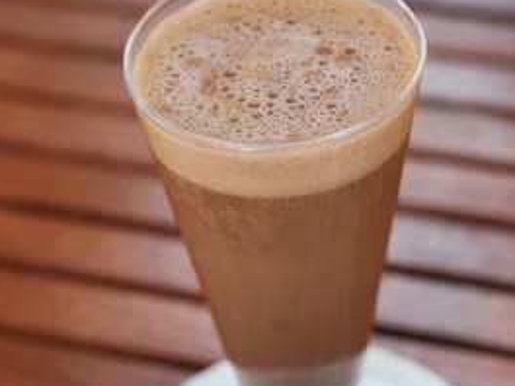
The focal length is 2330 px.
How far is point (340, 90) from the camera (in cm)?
66.8
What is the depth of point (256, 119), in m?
0.66
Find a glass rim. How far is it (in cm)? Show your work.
Pixel: (279, 143)
Opposite edges: (123, 65), (424, 49)
Span in the image = sqrt((424 - 123)^2 + (65 - 49)^2) = 301 px
Actual span ≈ 8.2 cm
Depth = focal length * actual span / span in the image = 2330 * 8.2 / 301 = 63.5 cm
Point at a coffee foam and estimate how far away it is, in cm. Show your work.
Pixel: (276, 86)
Opposite edges: (143, 98), (412, 75)
Span in the image = sqrt((412 - 143)^2 + (98 - 75)^2) = 270 px
Actual span ≈ 7.8 cm
Depth = focal length * actual span / span in the image = 2330 * 7.8 / 270 = 67.3 cm
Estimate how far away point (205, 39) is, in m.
0.69
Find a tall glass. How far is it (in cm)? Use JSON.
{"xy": [293, 310], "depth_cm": 68.7}
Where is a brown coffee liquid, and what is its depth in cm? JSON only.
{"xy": [283, 190], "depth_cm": 64.6}
